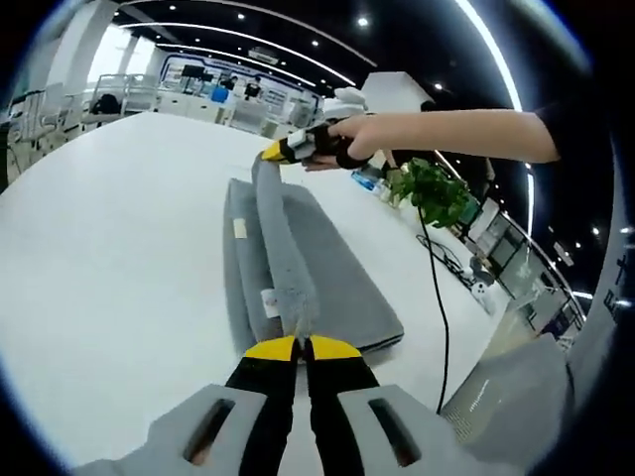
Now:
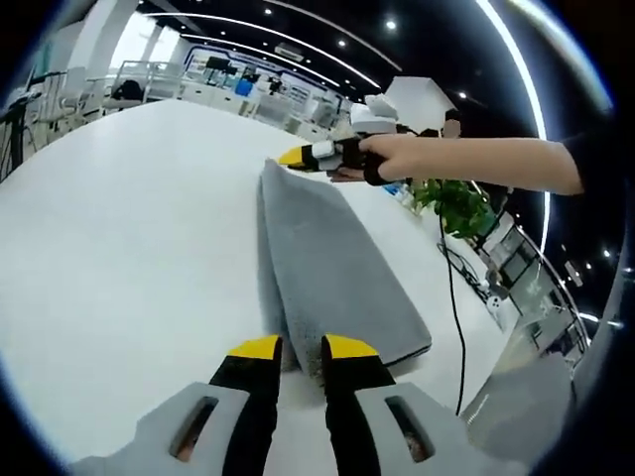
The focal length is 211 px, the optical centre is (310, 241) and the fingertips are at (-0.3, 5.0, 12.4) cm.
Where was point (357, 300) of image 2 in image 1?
[324, 295]
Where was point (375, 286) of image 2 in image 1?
[343, 280]
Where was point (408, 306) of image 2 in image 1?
[377, 298]
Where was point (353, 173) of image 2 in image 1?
[326, 159]
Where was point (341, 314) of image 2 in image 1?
[314, 313]
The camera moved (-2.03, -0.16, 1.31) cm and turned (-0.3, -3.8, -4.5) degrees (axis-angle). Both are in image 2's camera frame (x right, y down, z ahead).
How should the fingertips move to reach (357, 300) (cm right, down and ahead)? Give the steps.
In image 1: (324, 295)
Lens distortion: too large to triangulate
Estimated depth ≈ 19.7 cm
Right of the camera ≈ 4.6 cm
Down from the camera ≈ 5.8 cm
From the fingertips = (right, down, depth) − fingertips = (4.6, 5.8, 19.7) − (-0.3, 5.0, 12.4) = (4.9, 0.8, 7.3) cm
Would the fingertips close on that exact spot? no
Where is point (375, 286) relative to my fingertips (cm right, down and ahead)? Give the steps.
In image 1: (343, 280)
Lens distortion: too large to triangulate
Estimated depth ≈ 22.5 cm
Right of the camera ≈ 7.3 cm
Down from the camera ≈ 5.0 cm
From the fingertips = (right, down, depth) − fingertips = (7.3, 5.0, 22.5) − (-0.3, 5.0, 12.4) = (7.6, 0.0, 10.1) cm
Would the fingertips close on that exact spot? no
